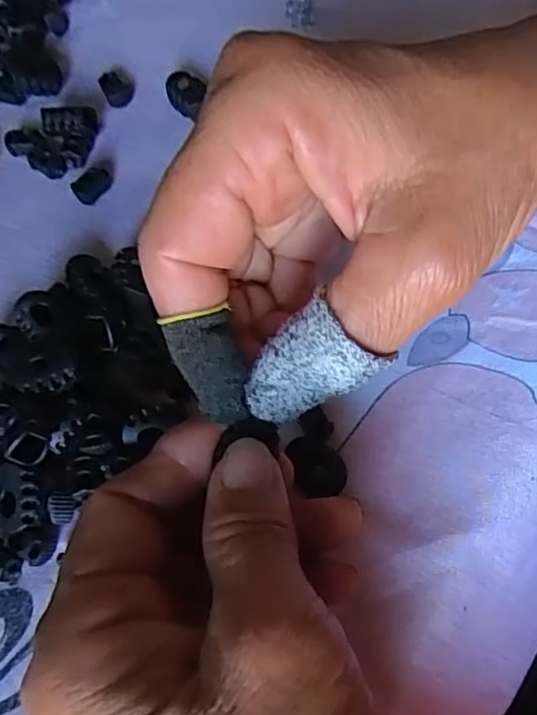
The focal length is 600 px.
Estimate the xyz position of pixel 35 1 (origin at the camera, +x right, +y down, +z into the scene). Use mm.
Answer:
(-102, -157, 331)

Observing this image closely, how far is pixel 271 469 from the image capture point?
0.158 metres

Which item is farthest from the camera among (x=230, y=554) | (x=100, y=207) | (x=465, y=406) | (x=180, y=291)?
(x=100, y=207)

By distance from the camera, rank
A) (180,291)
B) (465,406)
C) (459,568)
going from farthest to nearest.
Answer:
(465,406) → (459,568) → (180,291)

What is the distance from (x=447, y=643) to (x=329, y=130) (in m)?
0.145

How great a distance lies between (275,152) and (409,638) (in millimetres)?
137

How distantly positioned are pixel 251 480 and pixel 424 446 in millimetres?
73

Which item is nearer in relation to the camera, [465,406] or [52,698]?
[52,698]

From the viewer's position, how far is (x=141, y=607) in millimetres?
129

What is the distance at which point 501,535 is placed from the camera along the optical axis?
180mm

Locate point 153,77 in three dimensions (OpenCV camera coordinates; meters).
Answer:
(-0.047, -0.121, 0.309)

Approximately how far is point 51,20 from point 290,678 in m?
0.323

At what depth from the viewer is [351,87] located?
0.467ft

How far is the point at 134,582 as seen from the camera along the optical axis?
13.5 centimetres

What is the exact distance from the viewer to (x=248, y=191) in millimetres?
149

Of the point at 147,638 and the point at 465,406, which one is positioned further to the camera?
the point at 465,406

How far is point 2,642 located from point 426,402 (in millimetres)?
157

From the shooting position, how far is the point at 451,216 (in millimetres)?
142

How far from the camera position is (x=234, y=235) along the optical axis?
0.502 feet

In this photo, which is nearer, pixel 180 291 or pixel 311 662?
pixel 311 662

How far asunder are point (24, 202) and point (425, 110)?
0.189 metres

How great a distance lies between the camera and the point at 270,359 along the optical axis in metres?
0.161

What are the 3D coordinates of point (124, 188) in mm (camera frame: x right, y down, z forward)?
(-57, -66, 279)
